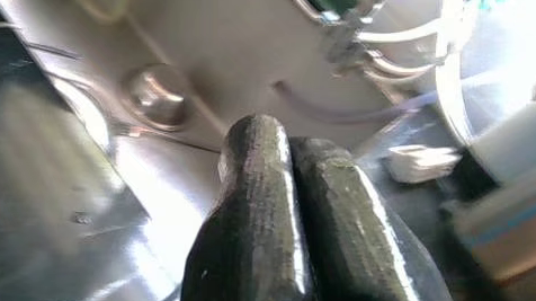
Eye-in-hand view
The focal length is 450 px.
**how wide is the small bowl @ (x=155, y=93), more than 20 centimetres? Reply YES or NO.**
NO

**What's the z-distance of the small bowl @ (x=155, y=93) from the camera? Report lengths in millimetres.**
625

